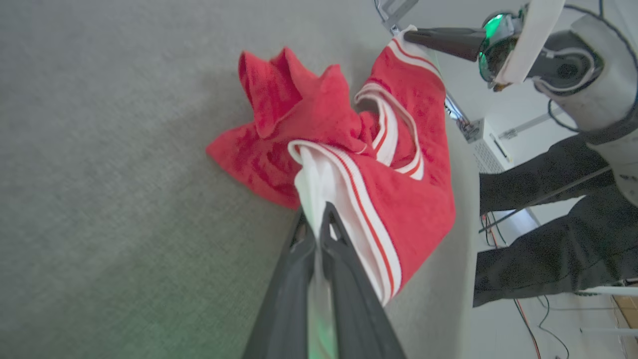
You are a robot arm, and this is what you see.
- camera to pixel (192,133) distance pls
A. 58 millimetres
B. 147 millimetres
C. 92 millimetres
- B.
- camera to pixel (50,110) distance pls
A. 65 millimetres
B. 39 millimetres
C. 109 millimetres
D. 184 millimetres
- C.
- camera to pixel (109,60) distance pls
A. 81 millimetres
B. 30 millimetres
C. 132 millimetres
D. 49 millimetres
- C.
- camera to pixel (221,114) distance pls
A. 163 millimetres
B. 88 millimetres
- A.
- camera to pixel (127,159) distance pls
A. 242 millimetres
B. 477 millimetres
C. 123 millimetres
D. 62 millimetres
- C.
- camera to pixel (140,123) distance pls
A. 234 millimetres
B. 132 millimetres
- B.
